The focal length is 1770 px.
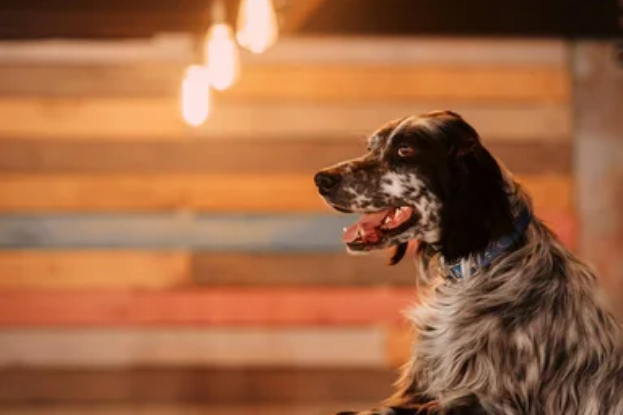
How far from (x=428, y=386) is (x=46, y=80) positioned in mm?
4153

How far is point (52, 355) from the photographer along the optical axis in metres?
7.23

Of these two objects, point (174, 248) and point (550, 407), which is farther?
point (174, 248)

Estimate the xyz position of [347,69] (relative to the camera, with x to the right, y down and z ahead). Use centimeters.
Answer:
(15, -58, 744)

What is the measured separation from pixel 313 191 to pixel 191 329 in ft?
2.50

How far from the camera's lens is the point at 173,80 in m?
7.36

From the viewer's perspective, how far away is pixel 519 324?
3.39m

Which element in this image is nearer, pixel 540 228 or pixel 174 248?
pixel 540 228

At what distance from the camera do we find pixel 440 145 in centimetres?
352

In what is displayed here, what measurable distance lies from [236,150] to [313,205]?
0.39m

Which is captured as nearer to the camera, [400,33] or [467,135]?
[467,135]

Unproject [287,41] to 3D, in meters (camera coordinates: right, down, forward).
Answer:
(-0.10, -0.69, 7.41)

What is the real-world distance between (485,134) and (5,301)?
2.11 meters

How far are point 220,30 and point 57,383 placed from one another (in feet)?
7.00

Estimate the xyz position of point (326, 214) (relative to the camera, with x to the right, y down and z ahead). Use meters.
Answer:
(0.06, 0.03, 7.38)

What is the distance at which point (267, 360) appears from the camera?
7294 mm

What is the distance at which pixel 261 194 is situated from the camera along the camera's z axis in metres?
7.36

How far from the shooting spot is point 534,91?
750 cm

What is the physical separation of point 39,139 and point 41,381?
3.27 feet

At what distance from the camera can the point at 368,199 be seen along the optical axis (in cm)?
364

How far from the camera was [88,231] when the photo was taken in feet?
23.9
